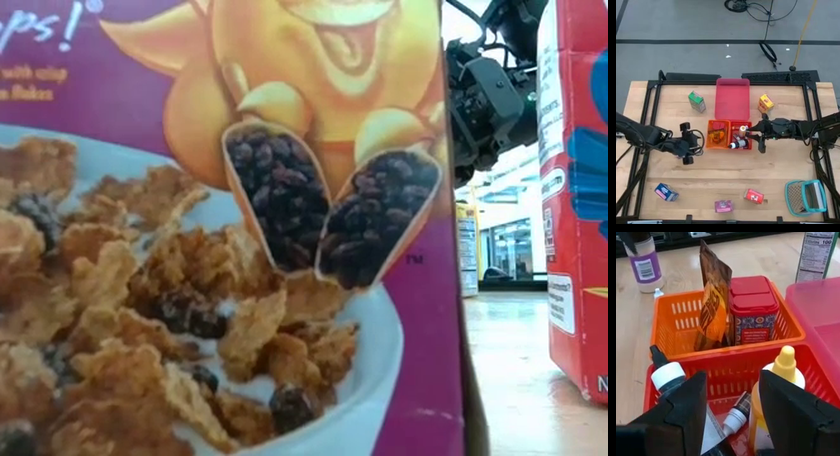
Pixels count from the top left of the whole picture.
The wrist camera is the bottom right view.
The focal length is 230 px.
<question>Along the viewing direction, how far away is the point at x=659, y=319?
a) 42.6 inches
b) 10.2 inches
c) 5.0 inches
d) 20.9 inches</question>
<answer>b</answer>
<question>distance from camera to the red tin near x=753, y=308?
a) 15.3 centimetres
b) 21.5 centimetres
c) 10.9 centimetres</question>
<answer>b</answer>
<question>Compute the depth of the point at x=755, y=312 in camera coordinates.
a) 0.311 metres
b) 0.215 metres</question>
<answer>b</answer>
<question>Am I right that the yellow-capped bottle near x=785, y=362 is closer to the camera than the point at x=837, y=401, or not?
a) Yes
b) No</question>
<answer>a</answer>
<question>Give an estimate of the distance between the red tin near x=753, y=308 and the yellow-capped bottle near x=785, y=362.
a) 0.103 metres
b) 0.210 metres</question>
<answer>a</answer>
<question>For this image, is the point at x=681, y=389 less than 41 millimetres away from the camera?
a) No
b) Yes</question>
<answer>a</answer>
